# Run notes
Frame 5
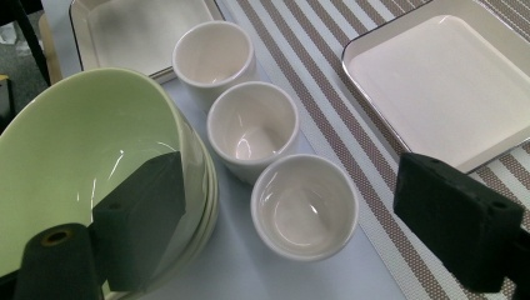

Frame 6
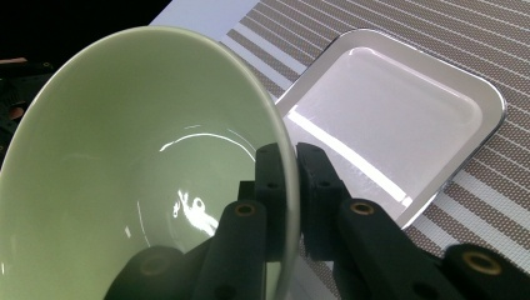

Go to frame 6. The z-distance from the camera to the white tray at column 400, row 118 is twenty-three centimetres.
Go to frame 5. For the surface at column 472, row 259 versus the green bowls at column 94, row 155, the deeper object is the green bowls at column 94, row 155.
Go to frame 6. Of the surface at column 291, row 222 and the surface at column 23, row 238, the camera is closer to the surface at column 291, row 222.
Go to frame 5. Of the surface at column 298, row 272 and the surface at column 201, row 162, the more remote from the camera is the surface at column 298, row 272.
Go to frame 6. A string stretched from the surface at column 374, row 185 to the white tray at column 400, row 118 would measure six centimetres.
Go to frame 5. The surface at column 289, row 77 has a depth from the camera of twenty-seven centimetres.
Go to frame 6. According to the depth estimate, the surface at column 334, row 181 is eight centimetres from the camera.
